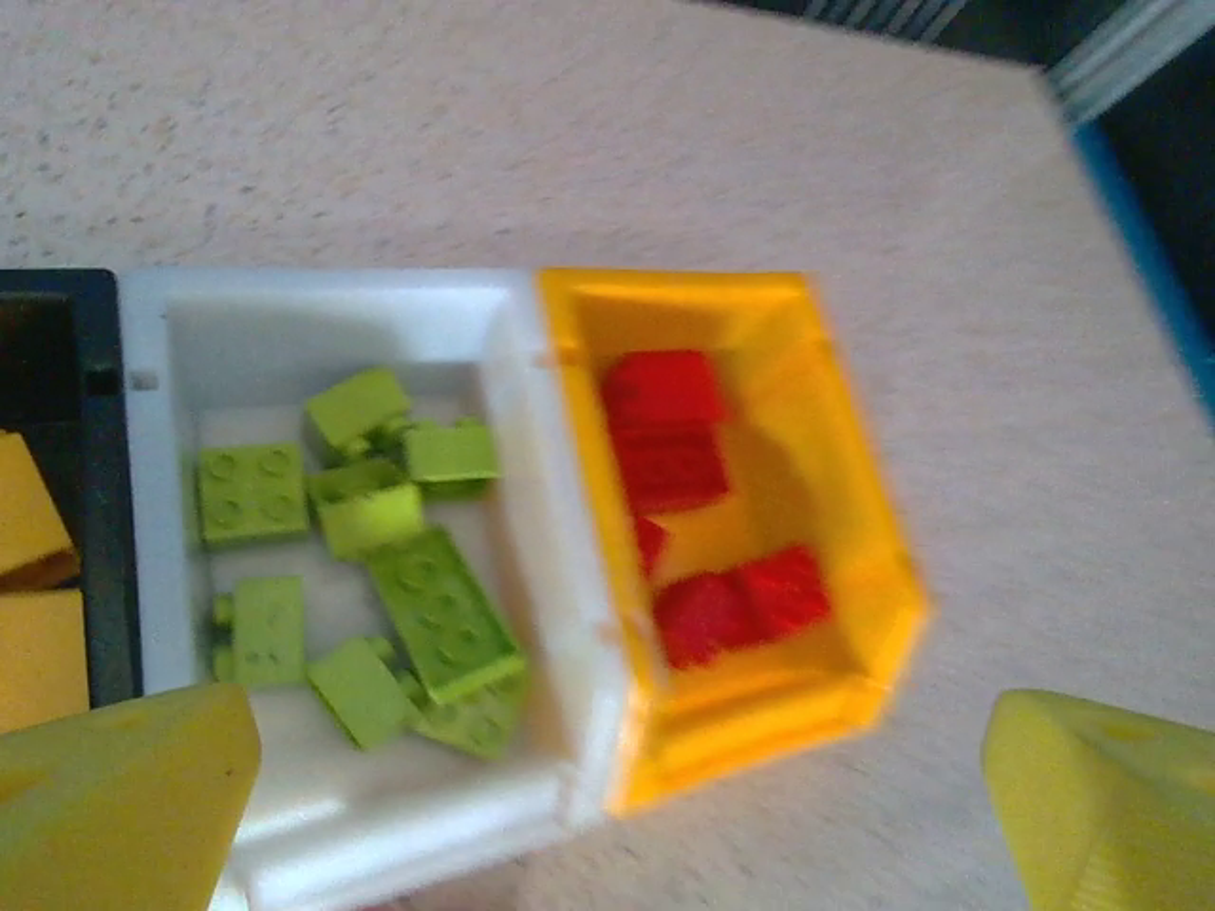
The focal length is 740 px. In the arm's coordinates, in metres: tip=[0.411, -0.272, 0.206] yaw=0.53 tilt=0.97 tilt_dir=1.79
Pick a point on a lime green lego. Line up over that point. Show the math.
Lime green lego: pixel (251, 484)
Spot straight below the gripper: (397, 763)
Offset right in the picture ≈ -0.062 m
Offset up in the picture ≈ 0.085 m
Picture right, in the arm's axes = (cos(yaw), sin(yaw)) = (cos(0.53), sin(0.53)) = (0.863, 0.506)
Picture up, in the arm's axes = (-sin(yaw), cos(yaw)) = (-0.506, 0.863)
Move = offset right * picture right + offset up * picture up = -0.062 * (0.863, 0.506) + 0.085 * (-0.506, 0.863) = (-0.097, 0.042) m
Target = tip + move = (0.411, -0.272) + (-0.097, 0.042) = (0.314, -0.230) m
Distance to move = sqrt((-0.097)^2 + 0.042^2) = 0.106 m
Already lined up (within 0.02 m)? 0.106 >= 0.02, so no
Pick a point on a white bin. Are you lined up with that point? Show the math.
White bin: pixel (348, 826)
Spot straight below the gripper: (397, 763)
Offset right in the picture ≈ -0.017 m
Offset up in the picture ≈ -0.018 m
Picture right, in the arm's axes = (cos(yaw), sin(yaw)) = (cos(0.53), sin(0.53)) = (0.863, 0.506)
Picture up, in the arm's axes = (-sin(yaw), cos(yaw)) = (-0.506, 0.863)
Move = offset right * picture right + offset up * picture up = -0.017 * (0.863, 0.506) + (-0.018) * (-0.506, 0.863) = (-0.006, -0.024) m
Target = tip + move = (0.411, -0.272) + (-0.006, -0.024) = (0.405, -0.296) m
Distance to move = sqrt((-0.006)^2 + (-0.024)^2) = 0.025 m
Lined up (within 0.02 m)? 0.025 >= 0.02, so no
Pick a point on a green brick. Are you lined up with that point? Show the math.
Green brick: pixel (355, 684)
Spot straight below the gripper: (397, 763)
Offset right in the picture ≈ -0.020 m
Offset up in the picture ≈ 0.021 m
Picture right, in the arm's axes = (cos(yaw), sin(yaw)) = (cos(0.53), sin(0.53)) = (0.863, 0.506)
Picture up, in the arm's axes = (-sin(yaw), cos(yaw)) = (-0.506, 0.863)
Move = offset right * picture right + offset up * picture up = -0.020 * (0.863, 0.506) + 0.021 * (-0.506, 0.863) = (-0.028, 0.008) m
Target = tip + move = (0.411, -0.272) + (-0.028, 0.008) = (0.383, -0.264) m
Distance to move = sqrt((-0.028)^2 + 0.008^2) = 0.029 m
Lined up (within 0.02 m)? 0.029 >= 0.02, so no
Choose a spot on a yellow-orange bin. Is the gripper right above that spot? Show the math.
Yellow-orange bin: pixel (807, 488)
Spot straight below the gripper: (397, 763)
Offset right in the picture ≈ 0.145 m
Offset up in the picture ≈ 0.106 m
Picture right, in the arm's axes = (cos(yaw), sin(yaw)) = (cos(0.53), sin(0.53)) = (0.863, 0.506)
Picture up, in the arm's axes = (-sin(yaw), cos(yaw)) = (-0.506, 0.863)
Move = offset right * picture right + offset up * picture up = 0.145 * (0.863, 0.506) + 0.106 * (-0.506, 0.863) = (0.071, 0.165) m
Target = tip + move = (0.411, -0.272) + (0.071, 0.165) = (0.482, -0.107) m
Distance to move = sqrt(0.071^2 + 0.165^2) = 0.180 m
Lined up (within 0.02 m)? 0.180 >= 0.02, so no
